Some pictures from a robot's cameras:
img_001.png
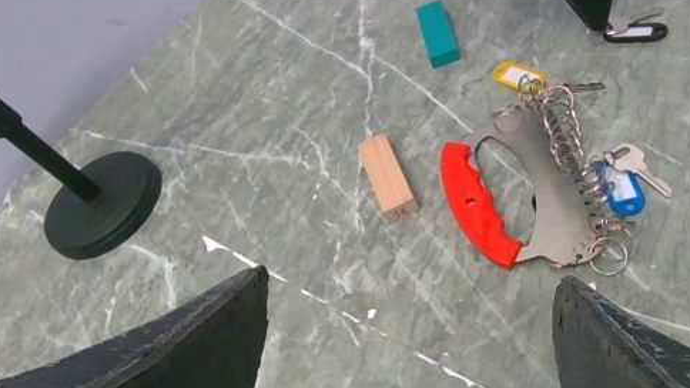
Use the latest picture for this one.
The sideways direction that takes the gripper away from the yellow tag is left.
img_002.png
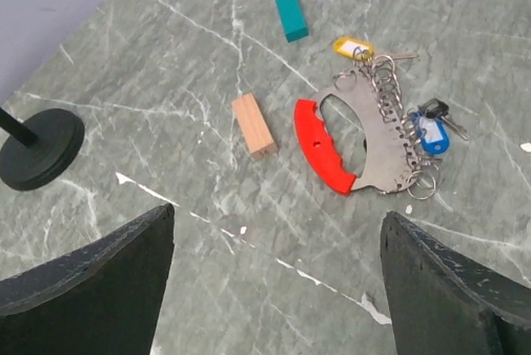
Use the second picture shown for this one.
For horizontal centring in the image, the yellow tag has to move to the left.
